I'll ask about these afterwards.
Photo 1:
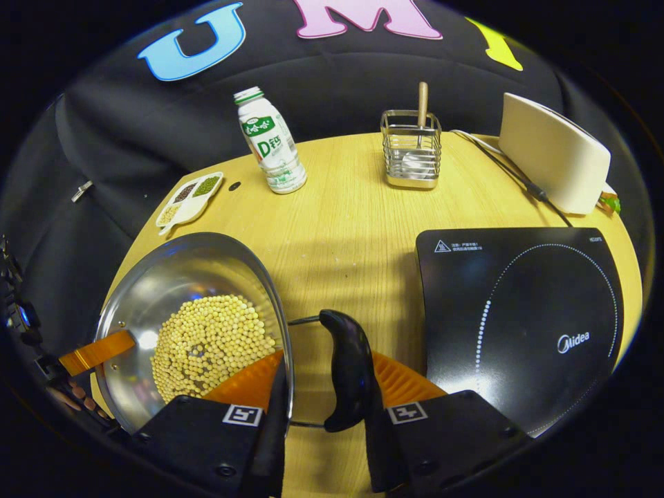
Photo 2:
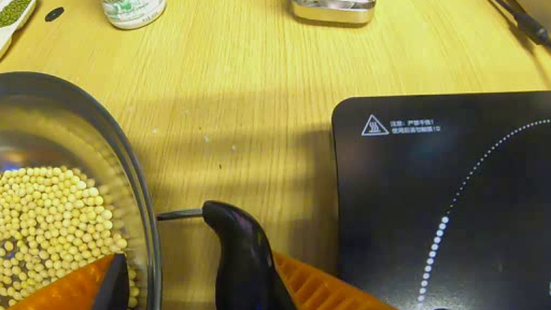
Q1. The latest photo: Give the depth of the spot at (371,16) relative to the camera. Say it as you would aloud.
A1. Two hundred seventy-nine millimetres

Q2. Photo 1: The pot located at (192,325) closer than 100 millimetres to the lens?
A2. No

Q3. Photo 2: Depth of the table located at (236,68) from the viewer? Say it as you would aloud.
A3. Two hundred seventy-two millimetres

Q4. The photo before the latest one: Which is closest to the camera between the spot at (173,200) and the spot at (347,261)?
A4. The spot at (347,261)

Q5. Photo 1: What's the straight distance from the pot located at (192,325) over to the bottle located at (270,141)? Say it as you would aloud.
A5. Two hundred eighty-eight millimetres

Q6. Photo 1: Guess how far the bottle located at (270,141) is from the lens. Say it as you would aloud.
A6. Two hundred sixty-six millimetres

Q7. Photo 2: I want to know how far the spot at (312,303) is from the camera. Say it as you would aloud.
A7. One hundred twelve millimetres

